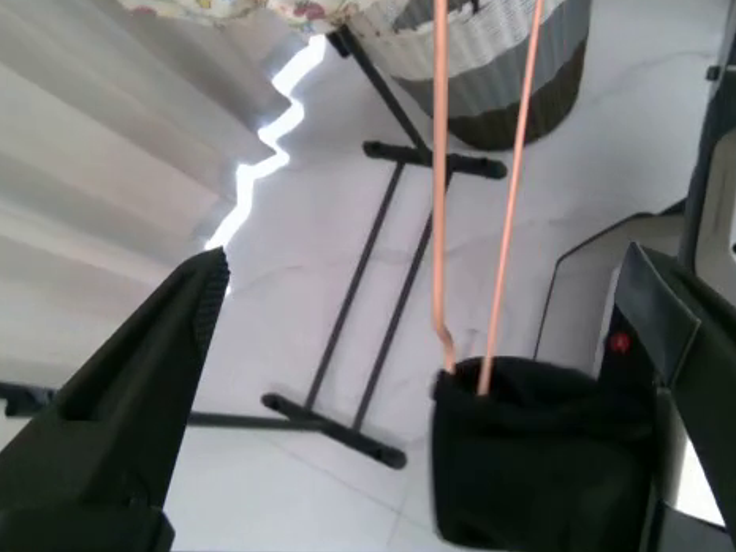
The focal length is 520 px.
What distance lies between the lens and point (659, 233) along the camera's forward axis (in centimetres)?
84.3

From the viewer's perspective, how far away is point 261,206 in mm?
1545

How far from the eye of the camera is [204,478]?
1343mm

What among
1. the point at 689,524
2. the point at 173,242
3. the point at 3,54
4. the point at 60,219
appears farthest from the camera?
the point at 173,242

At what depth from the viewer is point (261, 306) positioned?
4.748 ft

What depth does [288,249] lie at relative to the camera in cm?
147.2

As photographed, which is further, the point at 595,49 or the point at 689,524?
the point at 595,49

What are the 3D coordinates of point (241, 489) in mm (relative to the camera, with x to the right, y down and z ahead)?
(-315, 534, 1292)

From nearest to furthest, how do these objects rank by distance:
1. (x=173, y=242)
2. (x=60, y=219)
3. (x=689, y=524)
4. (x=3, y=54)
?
1. (x=689, y=524)
2. (x=3, y=54)
3. (x=60, y=219)
4. (x=173, y=242)

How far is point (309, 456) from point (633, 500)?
3.491 feet

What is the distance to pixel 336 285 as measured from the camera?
137.4 centimetres

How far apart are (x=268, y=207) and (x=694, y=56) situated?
115.1cm

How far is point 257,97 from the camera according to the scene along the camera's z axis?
145.8cm

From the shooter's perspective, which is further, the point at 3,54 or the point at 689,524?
the point at 3,54

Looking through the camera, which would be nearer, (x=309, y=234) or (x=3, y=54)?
(x=3, y=54)

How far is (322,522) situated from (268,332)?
0.50m

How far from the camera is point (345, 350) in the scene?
130.3 cm

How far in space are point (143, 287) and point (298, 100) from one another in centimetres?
71.2

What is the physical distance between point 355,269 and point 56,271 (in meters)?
0.69

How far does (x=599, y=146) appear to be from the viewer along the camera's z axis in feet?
3.86

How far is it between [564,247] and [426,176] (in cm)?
40.2

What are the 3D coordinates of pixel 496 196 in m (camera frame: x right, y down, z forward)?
(0.314, -0.194, 1.252)

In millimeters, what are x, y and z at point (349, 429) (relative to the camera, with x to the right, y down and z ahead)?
(-43, 362, 1218)
